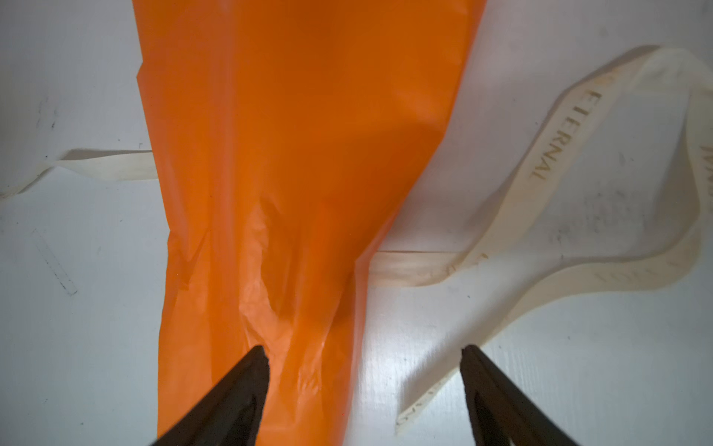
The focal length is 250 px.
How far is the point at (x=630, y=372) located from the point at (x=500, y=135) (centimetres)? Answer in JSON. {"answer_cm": 16.0}
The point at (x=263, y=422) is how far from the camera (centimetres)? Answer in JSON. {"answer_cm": 14.6}
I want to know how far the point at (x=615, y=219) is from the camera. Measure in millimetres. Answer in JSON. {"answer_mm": 157}
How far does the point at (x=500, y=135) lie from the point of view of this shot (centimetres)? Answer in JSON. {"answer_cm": 17.3}
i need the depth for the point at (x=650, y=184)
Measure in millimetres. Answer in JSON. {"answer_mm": 154}
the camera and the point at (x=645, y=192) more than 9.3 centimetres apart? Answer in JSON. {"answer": true}
